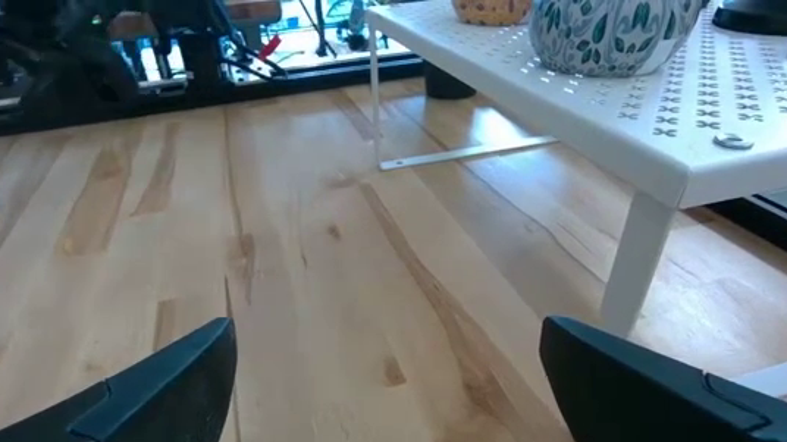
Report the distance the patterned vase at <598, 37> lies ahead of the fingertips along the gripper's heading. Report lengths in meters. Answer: 0.104 meters
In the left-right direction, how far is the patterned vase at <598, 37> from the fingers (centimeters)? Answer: right: 8.2 centimeters
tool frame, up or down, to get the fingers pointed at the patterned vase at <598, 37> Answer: up
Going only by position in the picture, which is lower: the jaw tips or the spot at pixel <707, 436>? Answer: the spot at pixel <707, 436>
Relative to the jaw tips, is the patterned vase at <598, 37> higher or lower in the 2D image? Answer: higher
